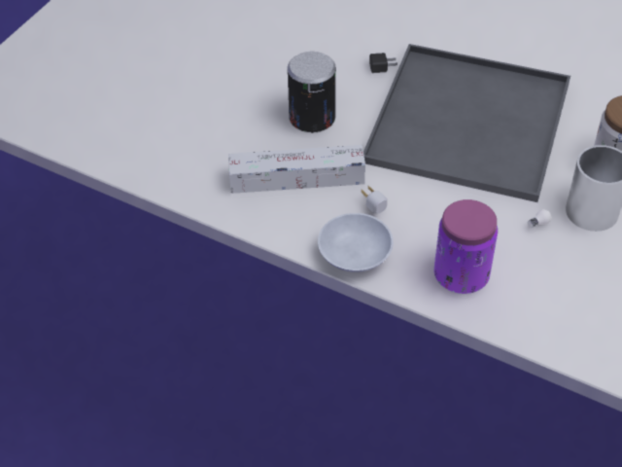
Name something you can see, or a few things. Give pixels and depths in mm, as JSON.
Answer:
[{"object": "bulb", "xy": [539, 219], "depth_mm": 1557}, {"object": "bowl", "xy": [355, 242], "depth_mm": 1549}]

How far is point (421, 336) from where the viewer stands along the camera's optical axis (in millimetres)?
2479

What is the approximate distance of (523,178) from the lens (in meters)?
1.629

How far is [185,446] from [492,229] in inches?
43.94

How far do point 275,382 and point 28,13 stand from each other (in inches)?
60.56

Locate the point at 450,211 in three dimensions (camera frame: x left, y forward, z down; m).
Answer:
(-0.185, 1.435, -0.029)

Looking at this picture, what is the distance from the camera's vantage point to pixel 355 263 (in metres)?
1.524

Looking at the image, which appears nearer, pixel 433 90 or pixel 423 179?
pixel 423 179

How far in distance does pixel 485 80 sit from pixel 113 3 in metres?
0.674

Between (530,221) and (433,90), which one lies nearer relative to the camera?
(530,221)

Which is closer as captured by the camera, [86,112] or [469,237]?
[469,237]

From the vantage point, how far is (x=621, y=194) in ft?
4.970

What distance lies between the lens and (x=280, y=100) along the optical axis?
175.5cm

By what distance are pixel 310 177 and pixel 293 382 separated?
894 mm

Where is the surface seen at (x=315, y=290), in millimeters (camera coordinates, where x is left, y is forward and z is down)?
(-10, 2569, 135)

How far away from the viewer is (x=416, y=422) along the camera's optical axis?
2330 mm

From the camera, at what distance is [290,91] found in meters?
1.662

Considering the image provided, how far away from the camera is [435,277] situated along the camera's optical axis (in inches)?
59.13
